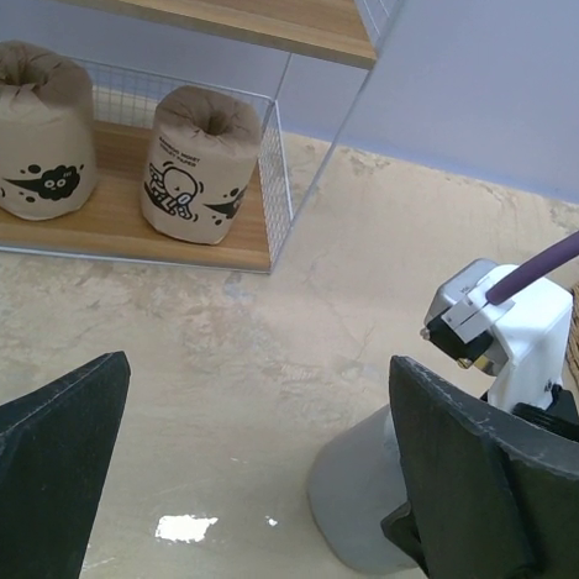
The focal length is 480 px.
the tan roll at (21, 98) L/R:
left
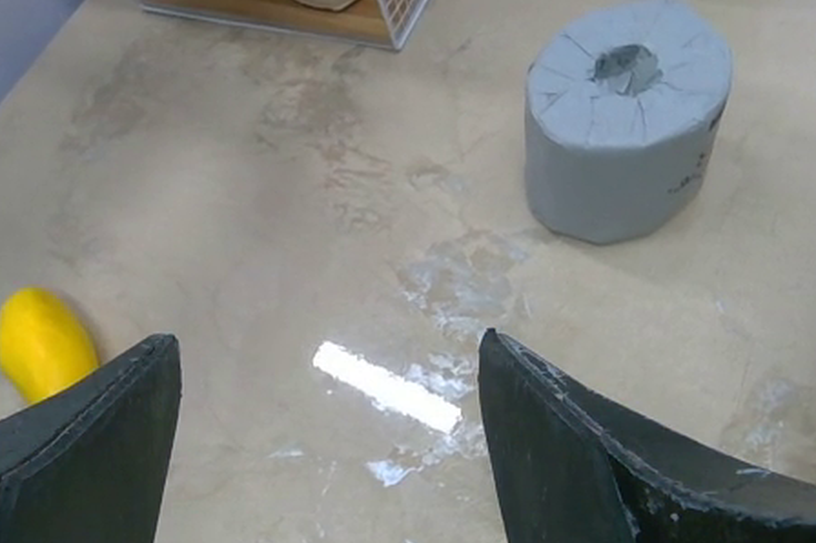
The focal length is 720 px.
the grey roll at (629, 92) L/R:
right
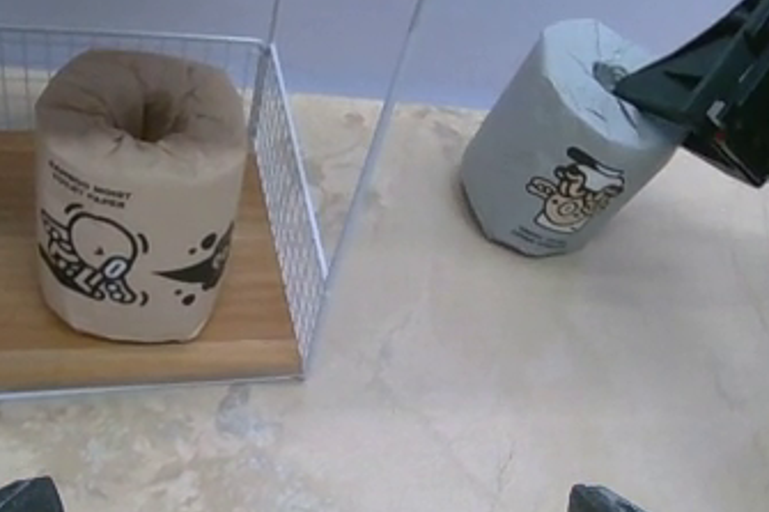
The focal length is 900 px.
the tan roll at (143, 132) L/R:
left
